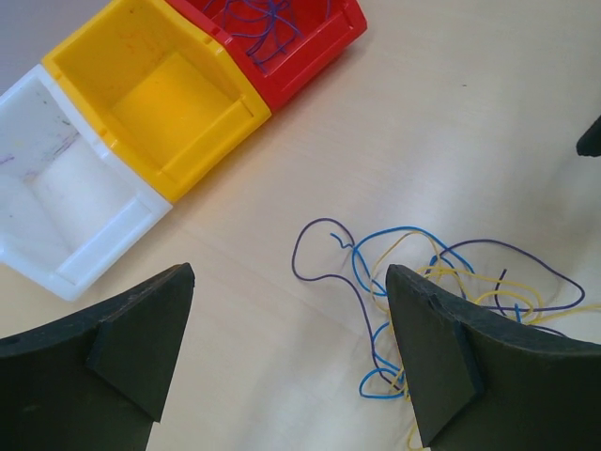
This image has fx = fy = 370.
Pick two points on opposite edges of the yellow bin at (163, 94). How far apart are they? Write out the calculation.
Actual size ≈ 12.1 cm
Edges: (101, 136), (215, 41)
Size in pixels = √((215 − 101)² + (136 − 41)²) = 148 px
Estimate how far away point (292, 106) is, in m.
0.360
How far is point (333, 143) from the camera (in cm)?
33.8
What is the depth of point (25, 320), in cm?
35.1
